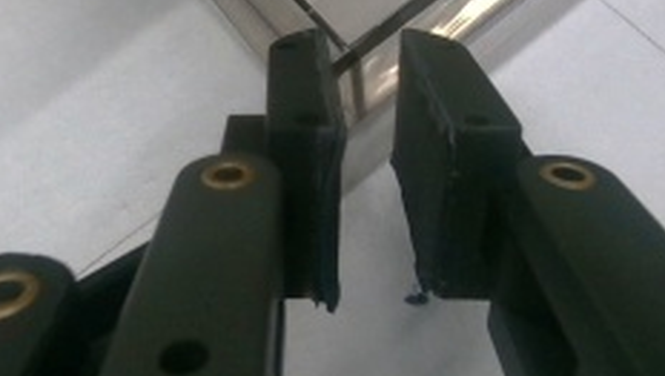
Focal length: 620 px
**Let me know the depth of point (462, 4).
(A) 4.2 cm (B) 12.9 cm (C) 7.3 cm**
(B)

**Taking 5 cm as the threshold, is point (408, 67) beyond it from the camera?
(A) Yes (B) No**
(A)

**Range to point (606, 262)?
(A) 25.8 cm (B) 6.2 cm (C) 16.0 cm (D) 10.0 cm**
(B)

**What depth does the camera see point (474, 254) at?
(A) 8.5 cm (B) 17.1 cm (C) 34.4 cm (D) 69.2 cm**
(A)

